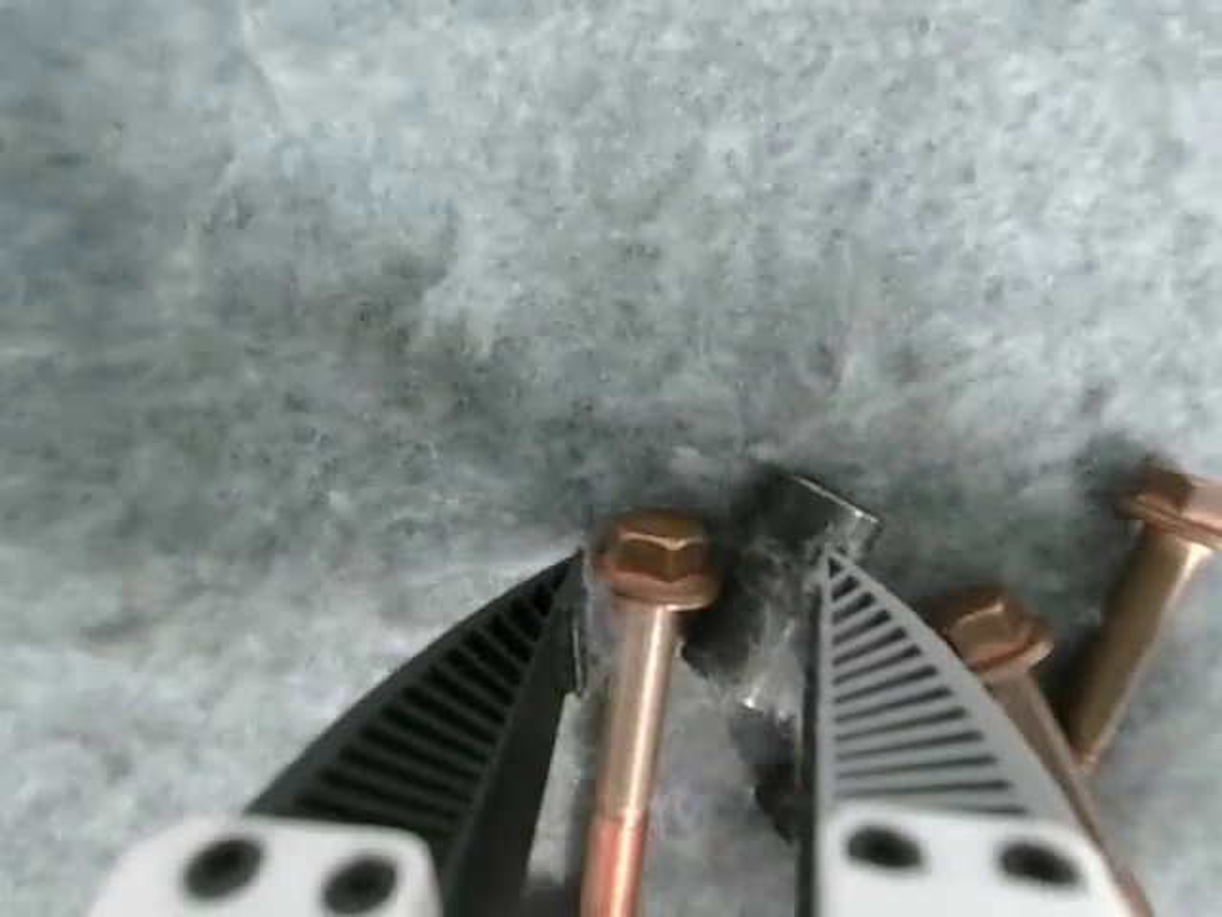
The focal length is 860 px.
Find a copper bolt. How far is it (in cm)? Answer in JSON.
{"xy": [655, 564], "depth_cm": 12.1}
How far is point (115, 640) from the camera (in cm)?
13.1
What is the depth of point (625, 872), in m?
0.133
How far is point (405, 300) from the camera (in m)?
0.123
